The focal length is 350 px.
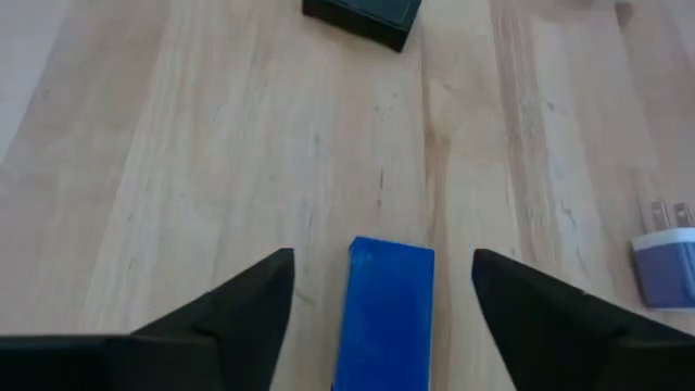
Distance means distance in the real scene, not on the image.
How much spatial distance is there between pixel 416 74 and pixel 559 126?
8.5 centimetres

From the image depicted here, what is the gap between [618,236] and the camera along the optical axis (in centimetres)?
17.7

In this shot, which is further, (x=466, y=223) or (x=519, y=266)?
(x=466, y=223)

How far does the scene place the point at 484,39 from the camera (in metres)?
0.208

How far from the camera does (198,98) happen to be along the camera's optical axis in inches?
6.65

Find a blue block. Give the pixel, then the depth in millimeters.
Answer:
[387,315], 133 millimeters

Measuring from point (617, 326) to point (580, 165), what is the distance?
15.4 cm

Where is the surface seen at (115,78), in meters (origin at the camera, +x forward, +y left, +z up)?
(0.166, 0.112, 0.058)

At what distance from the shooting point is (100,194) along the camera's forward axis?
0.148 meters

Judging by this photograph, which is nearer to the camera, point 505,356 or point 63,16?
point 505,356

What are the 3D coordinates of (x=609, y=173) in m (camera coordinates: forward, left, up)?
(0.189, -0.141, 0.014)

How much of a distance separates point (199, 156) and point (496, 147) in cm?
14.8

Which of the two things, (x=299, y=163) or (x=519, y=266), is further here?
(x=299, y=163)

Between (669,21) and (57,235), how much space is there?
1.230 ft

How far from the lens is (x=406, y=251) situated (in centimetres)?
14.3

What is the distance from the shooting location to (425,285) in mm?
140

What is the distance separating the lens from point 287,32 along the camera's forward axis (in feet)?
0.621

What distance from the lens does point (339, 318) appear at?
146 mm
